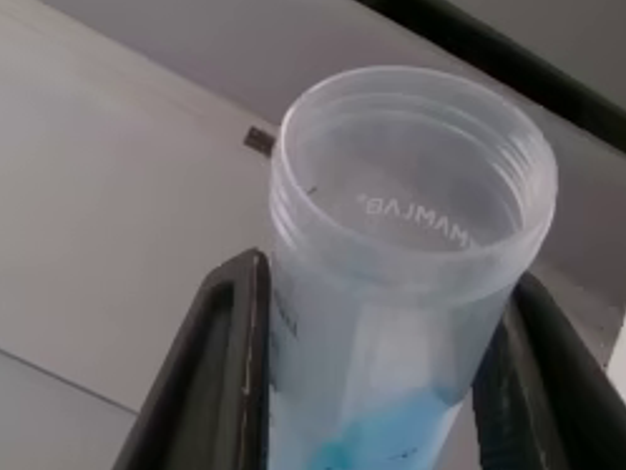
Quick check: how far is the point at 28,194 from the point at 428,18? Report lengths in m. Number only.
0.895
Is the point at 202,179 less than 0.4 m out from the lens? Reply YES or NO.
NO
distance camera the point at 69,54
Report lengths in m. Number only.
0.833
How far away from the viewer does the point at 204,104 sit? Report lengths in m. Number only.
0.853
I need the actual distance from the point at 582,267 to the point at 69,54, not the on-screen one. Report lengths in m. Number only.
0.731
Depth estimate for the point at 428,18, please. Report lengths in m. Number only.
1.537
What's the range from the camera to the point at 582,267? Report lengths in m. Number only.
1.146
